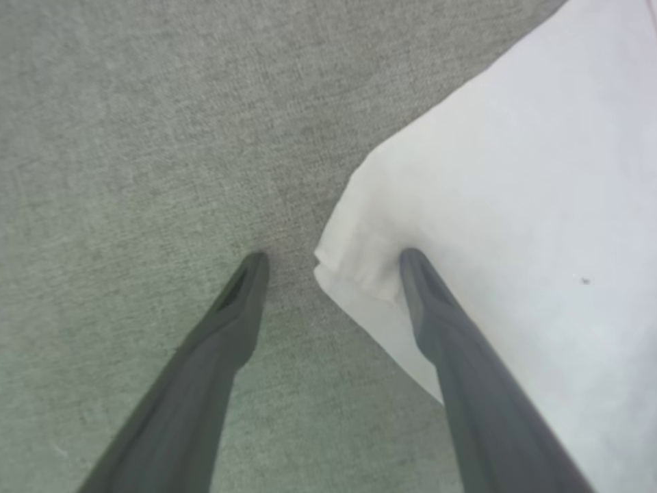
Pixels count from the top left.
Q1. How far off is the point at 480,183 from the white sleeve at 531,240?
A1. About 2.3 cm, straight-line.

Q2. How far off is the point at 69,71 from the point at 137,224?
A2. About 5.3 cm, straight-line.

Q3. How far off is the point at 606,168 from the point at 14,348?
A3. About 19.7 cm, straight-line.

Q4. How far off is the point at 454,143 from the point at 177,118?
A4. About 8.3 cm, straight-line.

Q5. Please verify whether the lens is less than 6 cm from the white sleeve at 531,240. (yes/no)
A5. no

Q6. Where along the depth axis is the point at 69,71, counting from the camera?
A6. I'd estimate 10.6 cm.

